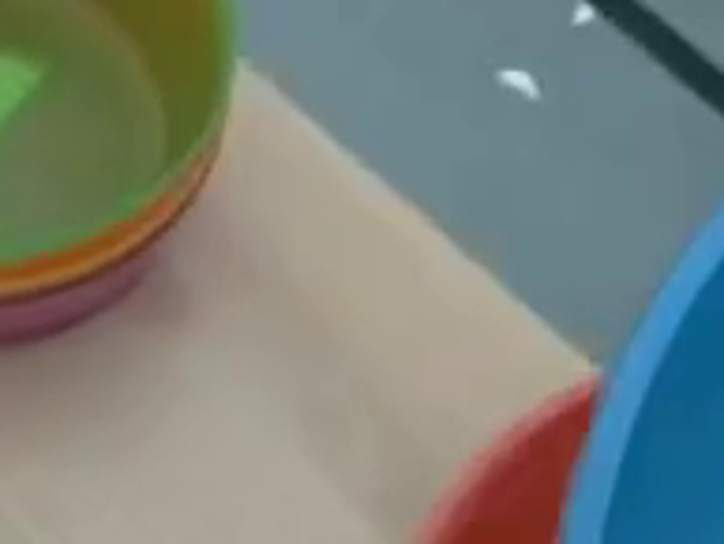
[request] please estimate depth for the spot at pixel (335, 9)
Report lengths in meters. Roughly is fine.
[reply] around 1.72 meters
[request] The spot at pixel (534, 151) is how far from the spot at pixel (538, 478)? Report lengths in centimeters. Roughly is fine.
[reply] around 148 centimeters
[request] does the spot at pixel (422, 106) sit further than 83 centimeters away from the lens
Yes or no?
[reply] yes
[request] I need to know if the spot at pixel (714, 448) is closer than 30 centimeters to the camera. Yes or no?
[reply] yes
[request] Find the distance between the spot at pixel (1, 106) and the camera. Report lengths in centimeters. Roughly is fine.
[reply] around 30 centimeters
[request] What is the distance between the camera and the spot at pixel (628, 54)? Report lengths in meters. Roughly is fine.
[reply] around 1.80 meters
